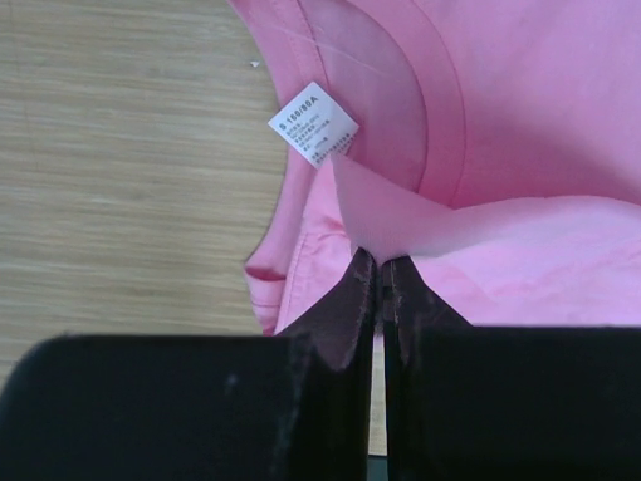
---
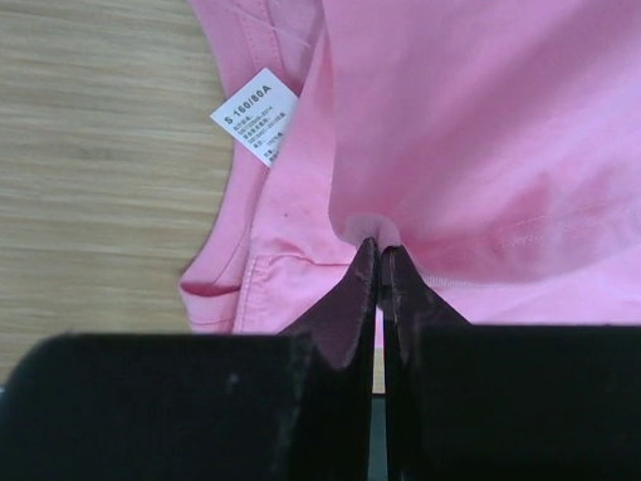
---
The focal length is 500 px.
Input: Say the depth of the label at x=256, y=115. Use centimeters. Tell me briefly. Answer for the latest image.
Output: The scene depth at the label at x=256, y=115 is 19.7 cm.
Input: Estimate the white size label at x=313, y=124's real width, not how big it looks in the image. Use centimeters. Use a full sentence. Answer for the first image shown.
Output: To fit around the white size label at x=313, y=124, the fingers should spread 3.3 cm.
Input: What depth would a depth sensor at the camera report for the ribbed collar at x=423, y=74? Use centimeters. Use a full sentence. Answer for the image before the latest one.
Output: The distance between the lens and the ribbed collar at x=423, y=74 is 22.2 cm.
